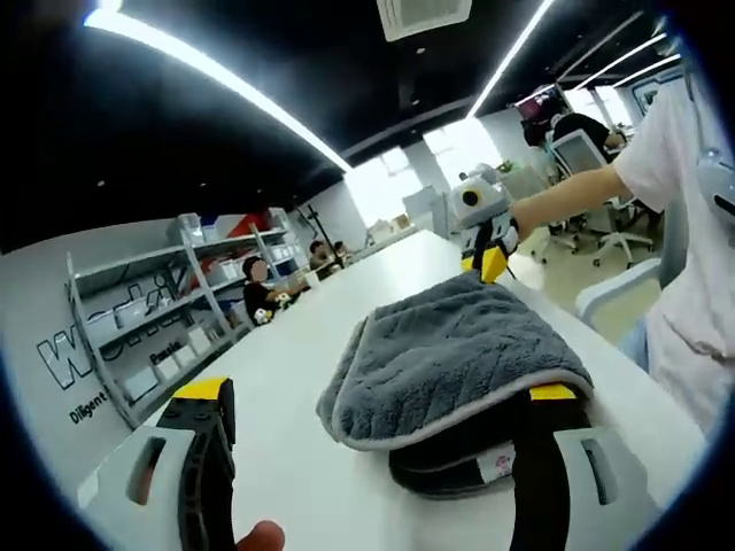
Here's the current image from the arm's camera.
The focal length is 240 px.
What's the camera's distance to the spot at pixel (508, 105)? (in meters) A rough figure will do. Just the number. 4.64
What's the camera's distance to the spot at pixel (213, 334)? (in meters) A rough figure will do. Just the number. 2.19
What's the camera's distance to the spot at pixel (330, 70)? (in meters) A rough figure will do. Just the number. 2.11
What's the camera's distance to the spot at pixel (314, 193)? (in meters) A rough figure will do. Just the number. 6.07
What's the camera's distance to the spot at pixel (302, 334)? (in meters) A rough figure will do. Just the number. 0.68
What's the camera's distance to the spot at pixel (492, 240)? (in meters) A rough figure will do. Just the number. 0.27
